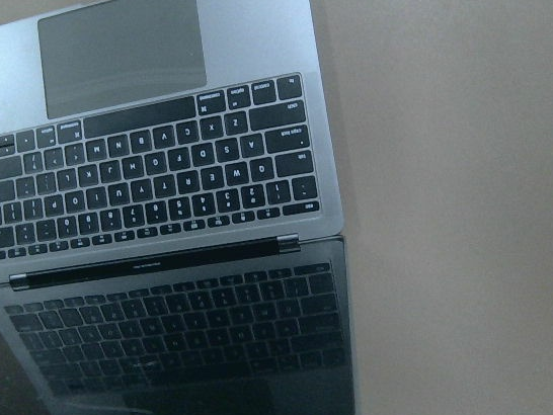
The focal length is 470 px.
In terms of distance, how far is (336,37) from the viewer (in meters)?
0.344

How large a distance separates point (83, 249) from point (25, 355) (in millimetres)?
116

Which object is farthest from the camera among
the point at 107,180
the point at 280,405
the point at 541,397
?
the point at 107,180

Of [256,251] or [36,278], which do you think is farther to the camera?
[36,278]

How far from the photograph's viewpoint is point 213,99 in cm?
34.9

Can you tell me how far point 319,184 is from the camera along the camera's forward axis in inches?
13.15

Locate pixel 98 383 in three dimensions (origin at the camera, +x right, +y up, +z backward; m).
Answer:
(-0.084, -0.083, -0.220)

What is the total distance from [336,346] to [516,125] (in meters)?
0.212

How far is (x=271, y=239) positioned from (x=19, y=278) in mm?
208

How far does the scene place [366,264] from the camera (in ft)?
1.099

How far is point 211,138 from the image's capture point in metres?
0.347

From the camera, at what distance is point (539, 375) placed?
31.4 centimetres

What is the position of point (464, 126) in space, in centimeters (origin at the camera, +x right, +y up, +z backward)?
(13.0, 5.6, -32.8)

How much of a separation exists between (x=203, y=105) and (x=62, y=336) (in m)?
0.185

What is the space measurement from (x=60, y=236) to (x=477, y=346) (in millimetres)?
317

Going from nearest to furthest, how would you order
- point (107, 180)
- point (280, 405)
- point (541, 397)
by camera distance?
1. point (280, 405)
2. point (541, 397)
3. point (107, 180)

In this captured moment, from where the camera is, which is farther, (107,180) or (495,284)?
(107,180)

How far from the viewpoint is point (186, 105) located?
1.154 ft

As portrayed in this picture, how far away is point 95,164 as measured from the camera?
362 millimetres

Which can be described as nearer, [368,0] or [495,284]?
[495,284]

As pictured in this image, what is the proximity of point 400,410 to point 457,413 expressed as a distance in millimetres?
37

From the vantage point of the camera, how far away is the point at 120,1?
0.365 m

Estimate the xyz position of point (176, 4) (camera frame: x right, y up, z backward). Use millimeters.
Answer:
(-77, 157, -357)
